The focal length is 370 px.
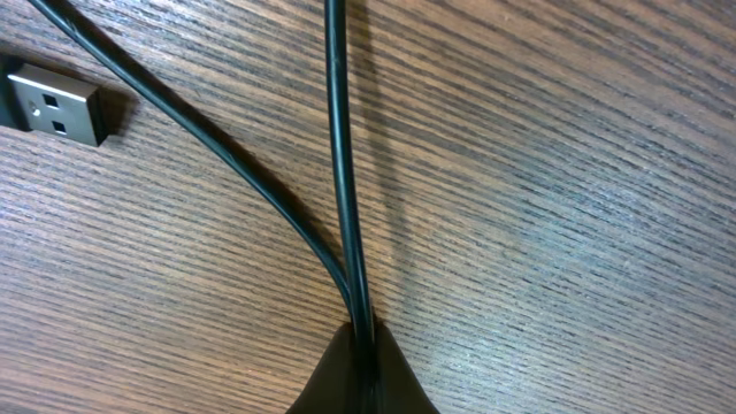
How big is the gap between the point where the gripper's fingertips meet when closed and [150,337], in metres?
0.055

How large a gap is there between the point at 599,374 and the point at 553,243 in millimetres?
46

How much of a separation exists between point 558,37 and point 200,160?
2.91 inches

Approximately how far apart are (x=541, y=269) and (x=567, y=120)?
0.115 feet

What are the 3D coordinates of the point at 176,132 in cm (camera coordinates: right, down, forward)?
(-3.8, -1.5, 7.5)

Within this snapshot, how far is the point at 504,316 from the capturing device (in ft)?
0.307

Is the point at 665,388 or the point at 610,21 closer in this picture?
the point at 610,21

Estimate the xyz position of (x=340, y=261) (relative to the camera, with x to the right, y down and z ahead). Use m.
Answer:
(-0.005, 0.013, 0.087)

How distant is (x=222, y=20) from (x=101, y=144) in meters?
0.036

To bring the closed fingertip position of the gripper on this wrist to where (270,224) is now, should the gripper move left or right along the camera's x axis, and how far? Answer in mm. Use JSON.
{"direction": "left", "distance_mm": 21}

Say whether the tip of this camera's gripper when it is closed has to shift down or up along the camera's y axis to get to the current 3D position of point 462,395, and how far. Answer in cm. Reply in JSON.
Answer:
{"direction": "down", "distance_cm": 1.8}

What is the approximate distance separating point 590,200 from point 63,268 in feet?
0.401

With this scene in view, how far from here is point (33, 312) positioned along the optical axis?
93 mm

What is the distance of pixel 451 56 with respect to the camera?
0.070 meters

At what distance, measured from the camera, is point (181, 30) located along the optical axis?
0.223ft

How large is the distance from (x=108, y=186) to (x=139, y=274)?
22 millimetres

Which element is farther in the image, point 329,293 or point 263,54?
point 329,293

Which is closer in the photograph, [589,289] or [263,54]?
[263,54]

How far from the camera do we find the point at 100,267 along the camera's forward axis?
87mm

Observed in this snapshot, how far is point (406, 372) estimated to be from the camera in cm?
6.8

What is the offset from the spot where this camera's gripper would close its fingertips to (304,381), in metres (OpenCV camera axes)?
(-0.016, 0.013, 0.007)

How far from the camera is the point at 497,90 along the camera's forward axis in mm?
72

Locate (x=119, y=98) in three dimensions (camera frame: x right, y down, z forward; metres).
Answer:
(-0.048, -0.021, 0.072)

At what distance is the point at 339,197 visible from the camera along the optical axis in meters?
0.077

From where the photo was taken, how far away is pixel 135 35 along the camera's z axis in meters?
0.068
